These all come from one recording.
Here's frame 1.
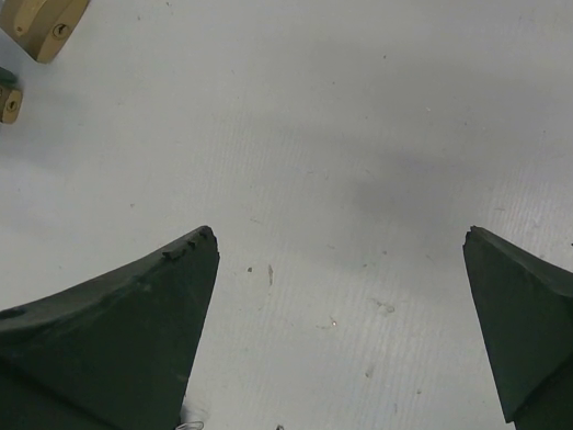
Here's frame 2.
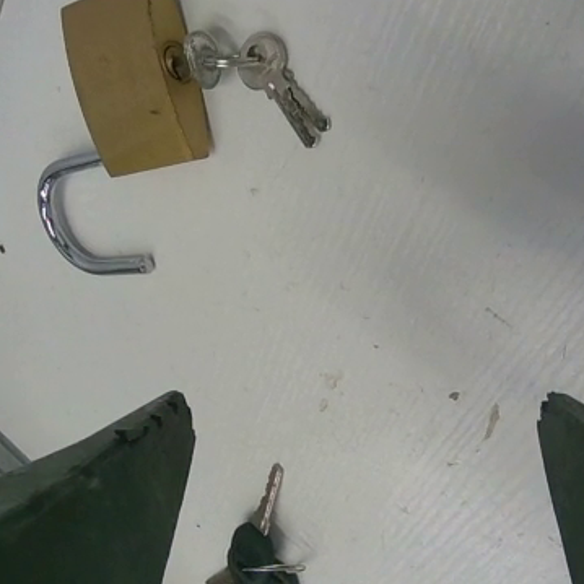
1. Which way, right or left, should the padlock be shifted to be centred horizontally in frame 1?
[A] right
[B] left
[A] right
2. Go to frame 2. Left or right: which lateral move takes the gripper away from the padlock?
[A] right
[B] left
[A] right
